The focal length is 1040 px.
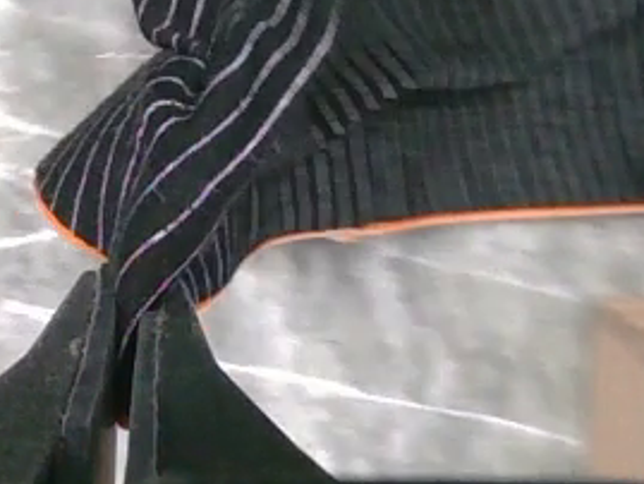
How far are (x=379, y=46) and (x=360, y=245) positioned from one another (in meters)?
0.054

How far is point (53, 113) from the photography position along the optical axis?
0.269 m

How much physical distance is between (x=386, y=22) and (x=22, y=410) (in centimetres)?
19.7

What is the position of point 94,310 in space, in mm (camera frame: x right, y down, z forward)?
(-27, 8, 123)

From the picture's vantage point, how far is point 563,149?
28.7 cm

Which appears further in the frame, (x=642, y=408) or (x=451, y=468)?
(x=451, y=468)

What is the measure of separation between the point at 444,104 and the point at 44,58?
0.106 meters

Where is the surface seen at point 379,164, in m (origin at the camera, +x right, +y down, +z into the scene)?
(0.014, -0.021, 0.280)

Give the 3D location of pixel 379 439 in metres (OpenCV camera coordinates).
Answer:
(0.015, 0.055, 0.300)

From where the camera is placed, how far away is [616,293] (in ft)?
0.985

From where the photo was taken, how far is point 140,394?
0.097 m

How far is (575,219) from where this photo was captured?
294 mm

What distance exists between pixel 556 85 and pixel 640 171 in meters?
0.033

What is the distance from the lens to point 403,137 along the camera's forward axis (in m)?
0.280

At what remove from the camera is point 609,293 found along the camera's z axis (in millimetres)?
300

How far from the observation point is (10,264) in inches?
10.79

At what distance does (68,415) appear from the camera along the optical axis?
9.1 cm

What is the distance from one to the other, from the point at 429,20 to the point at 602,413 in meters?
0.117
